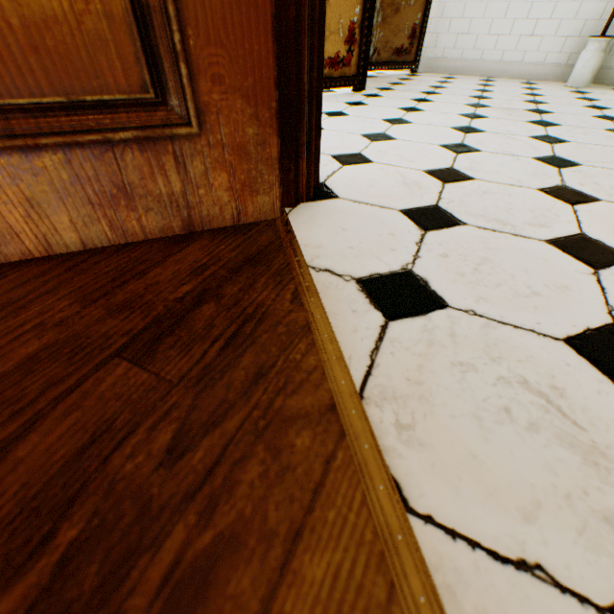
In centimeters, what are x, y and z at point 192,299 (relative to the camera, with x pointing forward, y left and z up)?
(66, 25, 2)

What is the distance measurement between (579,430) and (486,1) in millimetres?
4739

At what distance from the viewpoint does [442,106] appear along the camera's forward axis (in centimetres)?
228

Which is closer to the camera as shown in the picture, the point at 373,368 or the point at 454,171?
the point at 373,368

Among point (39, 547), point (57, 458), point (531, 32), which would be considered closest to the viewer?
point (39, 547)

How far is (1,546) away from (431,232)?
39.8 inches

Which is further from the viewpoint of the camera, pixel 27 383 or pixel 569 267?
pixel 569 267

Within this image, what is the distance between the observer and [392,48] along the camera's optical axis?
11.6ft

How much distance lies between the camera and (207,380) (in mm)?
510

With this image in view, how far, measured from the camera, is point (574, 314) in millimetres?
642

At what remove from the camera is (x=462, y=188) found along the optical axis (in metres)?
1.13

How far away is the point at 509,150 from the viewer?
1499 mm

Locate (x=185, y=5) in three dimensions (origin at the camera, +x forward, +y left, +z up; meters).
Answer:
(0.58, 0.23, 0.57)

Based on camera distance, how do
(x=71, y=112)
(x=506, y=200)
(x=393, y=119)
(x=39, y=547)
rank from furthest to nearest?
(x=393, y=119) → (x=506, y=200) → (x=71, y=112) → (x=39, y=547)

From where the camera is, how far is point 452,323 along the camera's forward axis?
2.02 ft

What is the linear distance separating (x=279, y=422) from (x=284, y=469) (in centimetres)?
7

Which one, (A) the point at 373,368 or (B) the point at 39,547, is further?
(A) the point at 373,368

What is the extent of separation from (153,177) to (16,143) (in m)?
0.24

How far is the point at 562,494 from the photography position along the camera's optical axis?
15.5 inches

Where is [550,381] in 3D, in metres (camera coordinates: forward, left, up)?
(0.52, -0.41, -0.13)

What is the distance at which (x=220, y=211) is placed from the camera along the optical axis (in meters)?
0.86

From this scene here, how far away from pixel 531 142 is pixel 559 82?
2916 mm

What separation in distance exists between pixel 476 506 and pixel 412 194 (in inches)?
38.2
